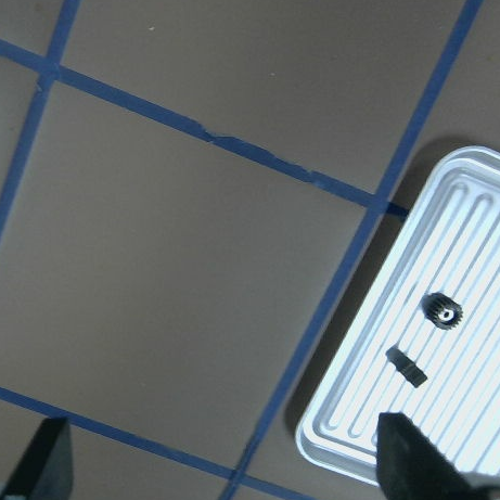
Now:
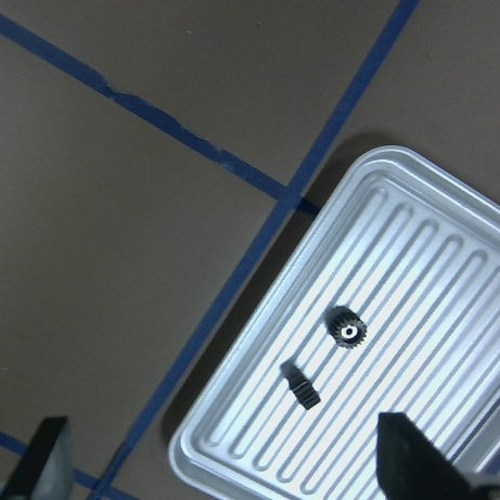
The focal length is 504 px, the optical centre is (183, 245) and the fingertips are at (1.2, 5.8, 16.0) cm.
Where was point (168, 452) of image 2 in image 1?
[295, 440]
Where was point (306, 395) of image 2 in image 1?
[414, 375]
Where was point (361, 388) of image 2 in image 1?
[462, 363]
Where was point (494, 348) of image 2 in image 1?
out of view
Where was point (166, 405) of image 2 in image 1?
[287, 398]
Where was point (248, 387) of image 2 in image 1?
[359, 374]
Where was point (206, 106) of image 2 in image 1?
[294, 136]
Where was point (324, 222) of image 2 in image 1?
[413, 221]
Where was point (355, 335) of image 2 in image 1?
[452, 317]
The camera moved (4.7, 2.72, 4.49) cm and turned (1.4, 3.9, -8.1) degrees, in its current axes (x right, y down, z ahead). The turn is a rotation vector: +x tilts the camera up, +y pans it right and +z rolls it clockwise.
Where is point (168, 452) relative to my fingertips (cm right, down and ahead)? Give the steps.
Same point in image 1: (295, 440)
Lens distortion: small
Without the rotation = (295, 440) rotated by (-1.4, -3.9, 8.1) degrees = (231, 464)
Shift in x = 231 - 168 = 63 px
Pixels from centre = 231 - 183 = 48 px
Depth = (focal length × move right - pixels from centre × move ahead) / shift = (504 × 4.7 - 48 × 4.49) / 63 = (2368.8 - 215.52) / 63 = 2153.28 / 63 = 34.2 cm
Right of the camera = (x - centre x) × depth / focal length = (168 - 183) × 34.2 / 504 = -1.0 cm
Down from the camera = (y - centre y) × depth / focal length = (452 - 245) × 34.2 / 504 = 14.0 cm
From the fingertips = (right, down, depth) - fingertips = (-1.0, 14.0, 34.2) - (1.2, 5.8, 16.0) = (-2.2, 8.2, 18.2) cm
Would the fingertips close on that exact spot? no
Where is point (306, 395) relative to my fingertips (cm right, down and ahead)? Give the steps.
Same point in image 1: (414, 375)
Lens distortion: small
Without the rotation = (414, 375) rotated by (-1.4, -3.9, 8.1) degrees = (354, 413)
Shift in x = 354 - 306 = 48 px
Pixels from centre = 354 - 183 = 171 px
Depth = (focal length × move right - pixels from centre × move ahead) / shift = (504 × 4.7 - 171 × 4.49) / 48 = (2368.8 - 767.79) / 48 = 1601.01 / 48 = 33.4 cm
Right of the camera = (x - centre x) × depth / focal length = (306 - 183) × 33.4 / 504 = 8.2 cm
Down from the camera = (y - centre y) × depth / focal length = (395 - 245) × 33.4 / 504 = 9.9 cm
From the fingertips = (right, down, depth) - fingertips = (8.2, 9.9, 33.4) - (1.2, 5.8, 16.0) = (7.0, 4.1, 17.4) cm
Would the fingertips close on that exact spot? no
